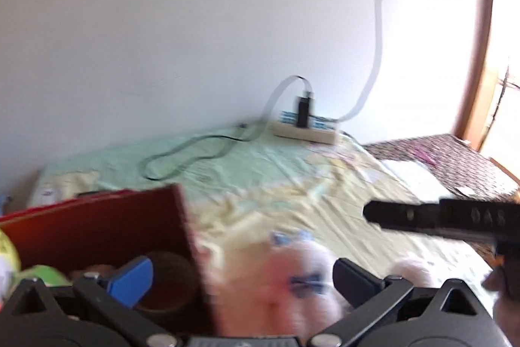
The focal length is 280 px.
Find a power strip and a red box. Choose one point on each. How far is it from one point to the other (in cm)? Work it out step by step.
Power strip: at (323, 130), depth ≈ 63.5 cm
Red box: at (112, 229), depth ≈ 29.4 cm
Gap across the image ≈ 38.4 cm
Depth gap = 63.5 − 29.4 = 34.1 cm
Total distance = √(gap across the image² + depth gap²) = √(38.4² + 34.1²) = 51.4 cm
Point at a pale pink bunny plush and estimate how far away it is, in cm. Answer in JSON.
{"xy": [300, 295], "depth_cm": 28.2}
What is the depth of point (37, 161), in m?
0.549
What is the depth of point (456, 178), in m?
0.781
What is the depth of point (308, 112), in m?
0.611
